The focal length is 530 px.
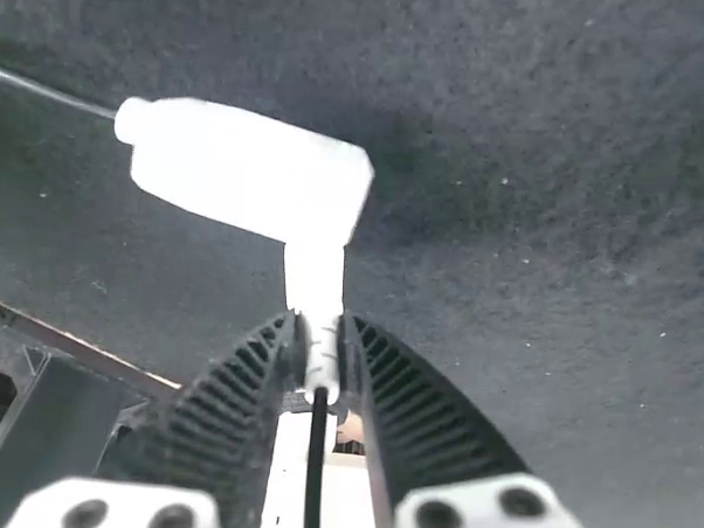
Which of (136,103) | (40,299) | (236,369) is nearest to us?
(236,369)

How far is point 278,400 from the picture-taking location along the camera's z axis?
11.3 centimetres

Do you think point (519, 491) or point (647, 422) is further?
point (647, 422)

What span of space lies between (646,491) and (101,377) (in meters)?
0.264

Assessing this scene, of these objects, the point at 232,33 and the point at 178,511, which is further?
the point at 232,33

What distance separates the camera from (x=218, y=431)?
9.2cm

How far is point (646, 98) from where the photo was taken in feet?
0.401

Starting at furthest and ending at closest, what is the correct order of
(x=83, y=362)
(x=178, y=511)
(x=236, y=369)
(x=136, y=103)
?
(x=83, y=362) > (x=136, y=103) > (x=236, y=369) > (x=178, y=511)

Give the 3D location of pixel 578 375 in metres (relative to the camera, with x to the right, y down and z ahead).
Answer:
(0.085, 0.042, 0.202)

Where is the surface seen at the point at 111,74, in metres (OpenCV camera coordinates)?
(-0.058, -0.046, 0.127)

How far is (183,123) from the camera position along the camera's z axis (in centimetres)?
12.3

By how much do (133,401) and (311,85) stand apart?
164mm

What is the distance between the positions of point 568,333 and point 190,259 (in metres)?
0.130

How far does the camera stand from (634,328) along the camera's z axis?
7.10 inches

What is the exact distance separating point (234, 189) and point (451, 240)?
0.216 feet

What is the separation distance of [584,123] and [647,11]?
0.027 meters

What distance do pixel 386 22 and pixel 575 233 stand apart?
3.16 inches

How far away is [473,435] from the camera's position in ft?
0.301

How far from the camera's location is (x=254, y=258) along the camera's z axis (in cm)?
16.8

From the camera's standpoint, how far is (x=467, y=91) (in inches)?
4.88

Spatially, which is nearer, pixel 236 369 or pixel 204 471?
pixel 204 471

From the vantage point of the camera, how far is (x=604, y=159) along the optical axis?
134 millimetres

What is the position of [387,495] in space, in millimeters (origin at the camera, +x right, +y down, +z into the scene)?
(5, 35, 81)
